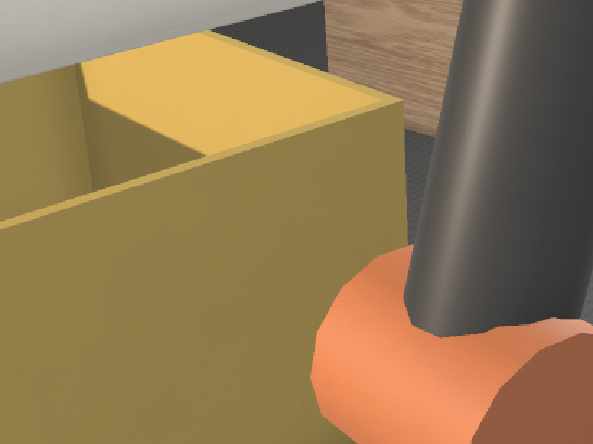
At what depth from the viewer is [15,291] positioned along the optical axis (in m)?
0.639

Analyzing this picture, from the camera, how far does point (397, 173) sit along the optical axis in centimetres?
76.8

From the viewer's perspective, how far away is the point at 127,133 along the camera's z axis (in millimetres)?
1029

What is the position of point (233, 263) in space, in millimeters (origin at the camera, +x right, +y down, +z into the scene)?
(-34, 22, 714)

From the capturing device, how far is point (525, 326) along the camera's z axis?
0.578m

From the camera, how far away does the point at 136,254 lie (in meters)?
0.674

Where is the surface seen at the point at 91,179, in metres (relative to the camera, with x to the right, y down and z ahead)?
(-0.169, -0.035, 1.108)

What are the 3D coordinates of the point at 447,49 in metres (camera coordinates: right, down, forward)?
(0.329, -0.375, 2.868)

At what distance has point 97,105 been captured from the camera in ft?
3.469

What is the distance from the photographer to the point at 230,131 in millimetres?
904

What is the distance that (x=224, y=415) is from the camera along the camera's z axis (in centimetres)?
74.4

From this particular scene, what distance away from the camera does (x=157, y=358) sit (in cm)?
70.3
